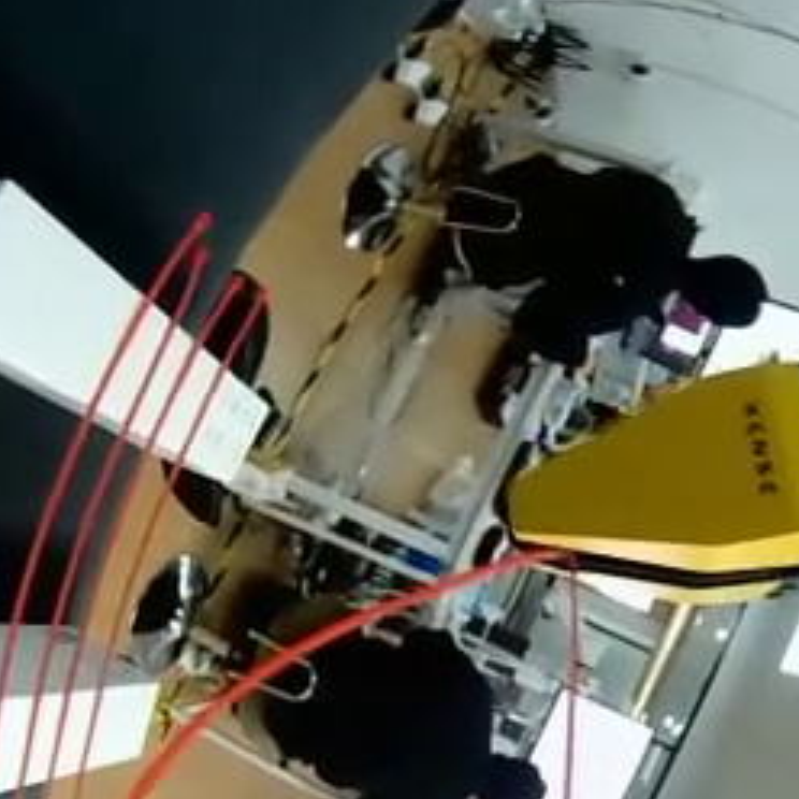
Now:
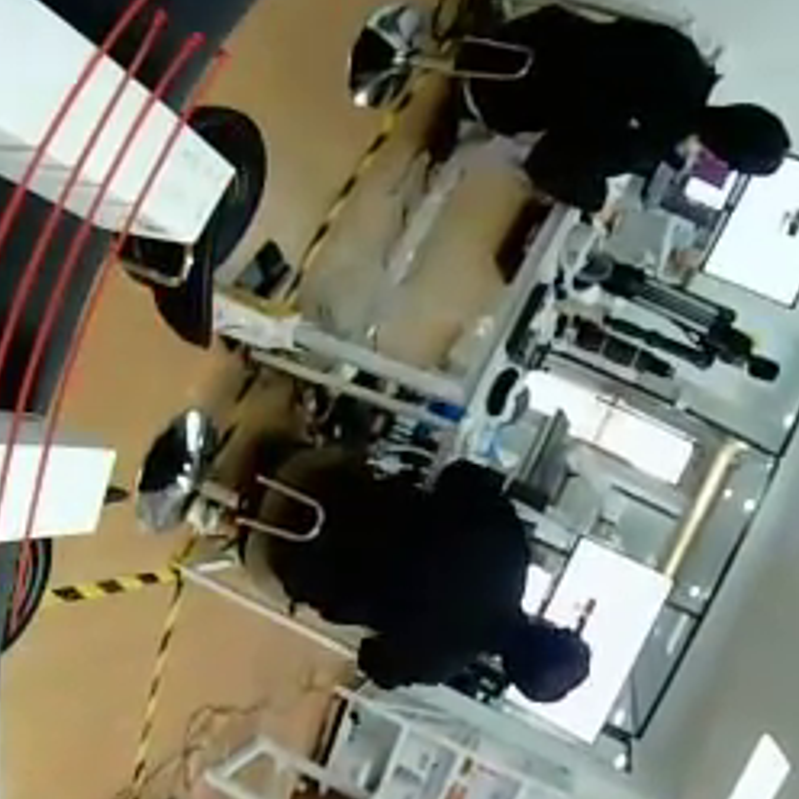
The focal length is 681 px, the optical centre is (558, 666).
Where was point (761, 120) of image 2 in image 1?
[741, 272]
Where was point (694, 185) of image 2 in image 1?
[670, 332]
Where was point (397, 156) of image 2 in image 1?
[386, 300]
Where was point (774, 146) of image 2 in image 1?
[752, 298]
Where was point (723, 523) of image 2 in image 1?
[695, 653]
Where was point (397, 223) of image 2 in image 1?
[384, 369]
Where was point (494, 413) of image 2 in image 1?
[479, 570]
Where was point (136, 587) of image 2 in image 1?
hidden
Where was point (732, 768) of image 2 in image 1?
out of view
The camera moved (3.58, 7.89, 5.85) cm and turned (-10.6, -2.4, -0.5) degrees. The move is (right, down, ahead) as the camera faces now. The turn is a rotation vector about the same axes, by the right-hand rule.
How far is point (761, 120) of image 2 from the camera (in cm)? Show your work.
Same point in image 1: (741, 272)
Lens distortion: too large to triangulate
Depth ~ 132.9 cm
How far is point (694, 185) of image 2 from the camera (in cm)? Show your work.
Same point in image 1: (670, 332)
Lens distortion: too large to triangulate
Depth ~ 192.7 cm
